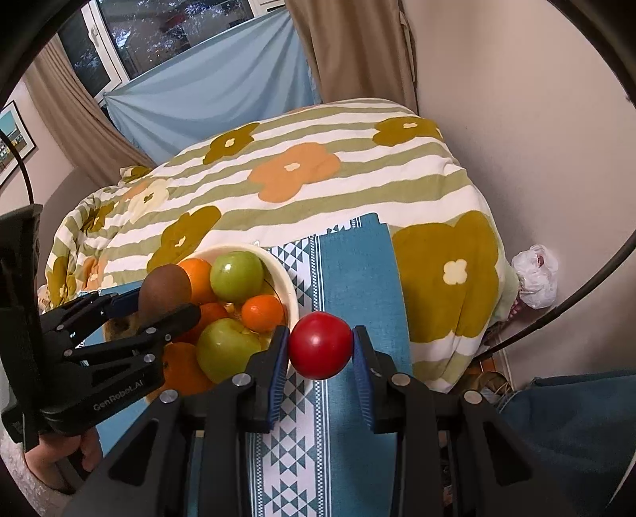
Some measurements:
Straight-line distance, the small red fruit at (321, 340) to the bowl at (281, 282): 4.5 inches.
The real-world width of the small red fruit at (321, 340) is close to 1.2 inches.
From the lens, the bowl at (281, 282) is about 8.4 inches away.
